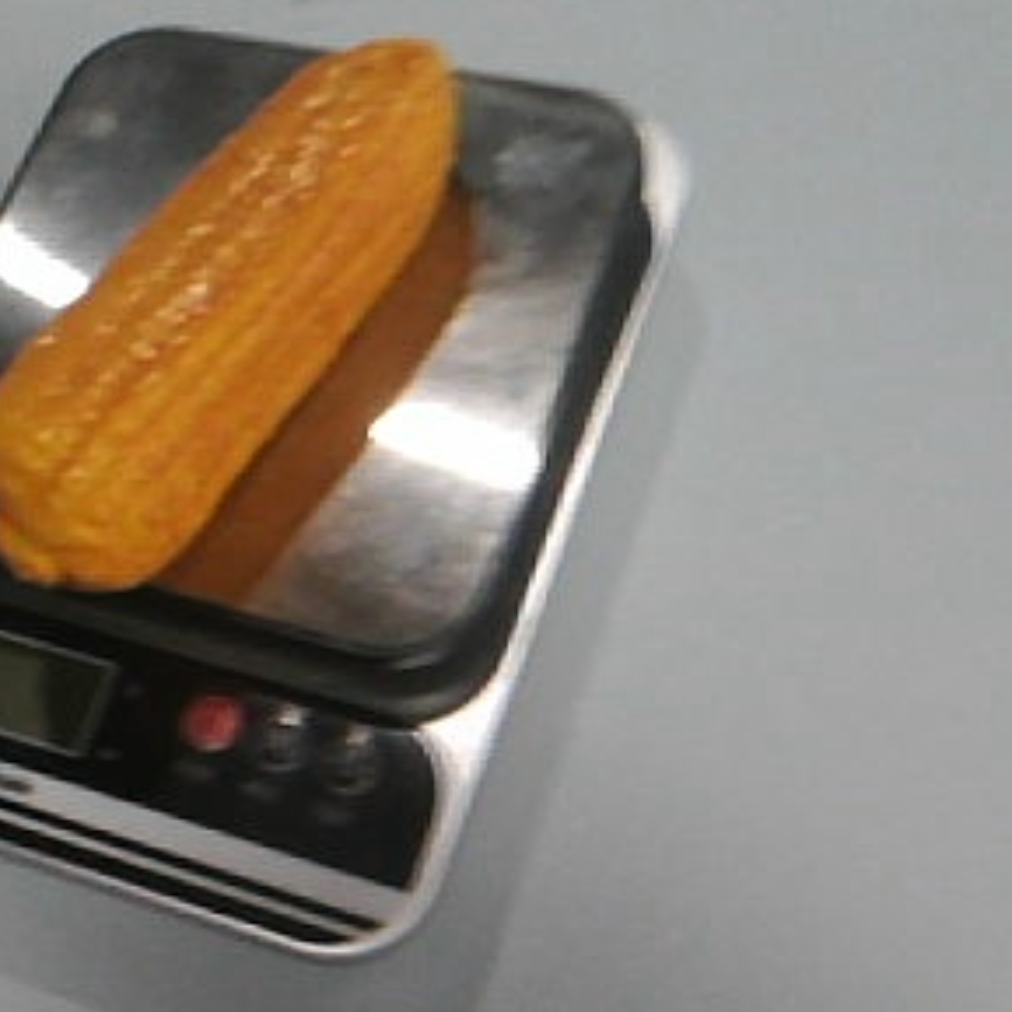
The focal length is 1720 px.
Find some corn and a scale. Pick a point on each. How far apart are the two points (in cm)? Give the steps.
Corn: at (127, 418), depth: about 31.0 cm
Scale: at (243, 744), depth: about 33.5 cm
Offset in the image plane: about 6.2 cm
Depth offset = 33.5 - 31.0 = 2.5 cm
Distance = sqrt(offset in the image plane^2 + depth offset^2) = sqrt(6.2^2 + 2.5^2) = 6.7 cm
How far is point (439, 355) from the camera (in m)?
0.348
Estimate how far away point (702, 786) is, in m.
0.341
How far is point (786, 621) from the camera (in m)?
0.353
